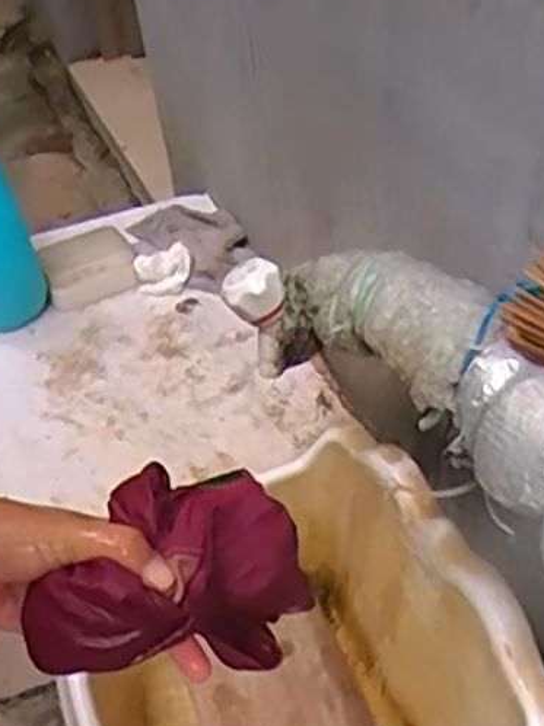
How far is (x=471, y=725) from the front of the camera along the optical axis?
735mm

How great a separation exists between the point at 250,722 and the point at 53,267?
2.523 ft

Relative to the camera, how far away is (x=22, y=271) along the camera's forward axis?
3.652 ft

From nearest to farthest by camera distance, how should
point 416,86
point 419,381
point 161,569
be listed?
point 161,569 → point 419,381 → point 416,86

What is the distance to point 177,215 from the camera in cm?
133.9

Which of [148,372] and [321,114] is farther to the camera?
[148,372]

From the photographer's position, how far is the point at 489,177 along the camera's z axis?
58.0cm

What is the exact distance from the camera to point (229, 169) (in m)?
1.22

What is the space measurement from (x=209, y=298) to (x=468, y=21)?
672mm

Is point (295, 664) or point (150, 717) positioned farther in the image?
point (150, 717)

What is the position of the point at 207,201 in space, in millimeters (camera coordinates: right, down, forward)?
(-96, -240, 1364)

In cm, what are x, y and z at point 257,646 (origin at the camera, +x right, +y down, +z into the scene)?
(-0.8, 14.9, 45.4)

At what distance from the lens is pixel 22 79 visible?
2.64m

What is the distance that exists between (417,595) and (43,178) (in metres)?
1.83

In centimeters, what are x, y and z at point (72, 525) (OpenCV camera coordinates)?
(-9.5, 7.7, 41.7)

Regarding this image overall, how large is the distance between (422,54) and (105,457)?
584 mm

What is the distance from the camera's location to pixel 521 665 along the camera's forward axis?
0.67m

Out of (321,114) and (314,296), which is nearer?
(314,296)

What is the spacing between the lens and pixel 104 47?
2.48 metres

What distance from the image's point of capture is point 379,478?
0.81 meters

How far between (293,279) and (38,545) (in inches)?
11.78

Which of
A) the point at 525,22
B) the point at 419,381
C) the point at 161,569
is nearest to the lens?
the point at 161,569

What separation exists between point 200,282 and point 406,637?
0.57 metres
